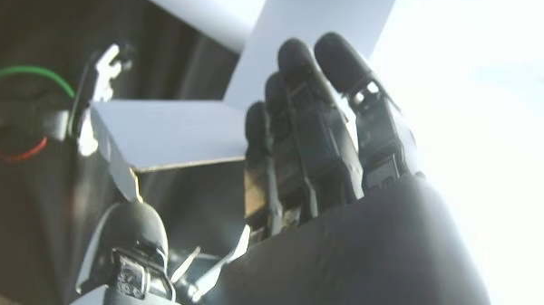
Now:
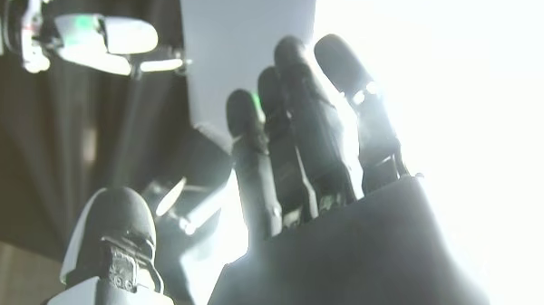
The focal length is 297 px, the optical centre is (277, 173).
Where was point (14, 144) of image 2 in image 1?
[38, 206]
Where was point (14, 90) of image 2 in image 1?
[47, 157]
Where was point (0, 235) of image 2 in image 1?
[6, 294]
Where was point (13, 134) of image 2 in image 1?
[38, 197]
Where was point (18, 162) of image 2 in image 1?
[38, 223]
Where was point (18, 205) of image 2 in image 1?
[30, 265]
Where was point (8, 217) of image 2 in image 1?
[18, 276]
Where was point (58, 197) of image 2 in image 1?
[69, 259]
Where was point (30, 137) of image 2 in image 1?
[53, 200]
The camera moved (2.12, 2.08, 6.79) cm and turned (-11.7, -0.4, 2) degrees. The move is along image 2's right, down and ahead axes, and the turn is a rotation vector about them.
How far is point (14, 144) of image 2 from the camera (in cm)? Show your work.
In image 1: (38, 206)
Lens distortion: small
Corrected for the turn = (38, 206) rotated by (11.7, 0.4, -2) degrees = (43, 153)
Parallax in x = 43 − 14 = 29 px
Pixels from centre = 43 − 277 = -234 px
Depth = (focal length × move right − pixels from centre × move ahead) / parallax = (297 × 2.12 − (-234) × 6.79) / 29 = (629.64 − (-1588.86)) / 29 = 2218.5 / 29 = 76.5 cm
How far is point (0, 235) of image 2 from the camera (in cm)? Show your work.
In image 1: (6, 294)
Lens distortion: too large to triangulate
Depth ≈ 79.7 cm
